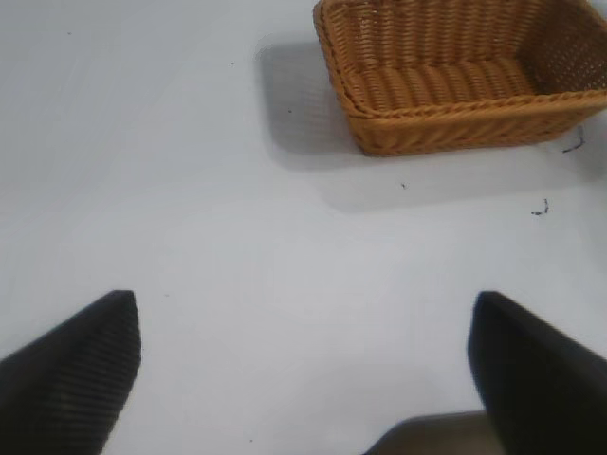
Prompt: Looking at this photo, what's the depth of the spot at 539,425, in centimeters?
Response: 9.3 centimeters.

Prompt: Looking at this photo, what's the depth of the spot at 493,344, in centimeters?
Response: 11.1 centimeters.

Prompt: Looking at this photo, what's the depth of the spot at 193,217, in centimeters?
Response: 39.8 centimeters.

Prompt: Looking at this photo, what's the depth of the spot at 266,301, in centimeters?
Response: 35.6 centimeters.

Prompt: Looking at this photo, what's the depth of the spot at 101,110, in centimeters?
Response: 46.7 centimeters.

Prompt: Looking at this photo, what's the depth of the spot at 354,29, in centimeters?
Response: 47.5 centimeters.

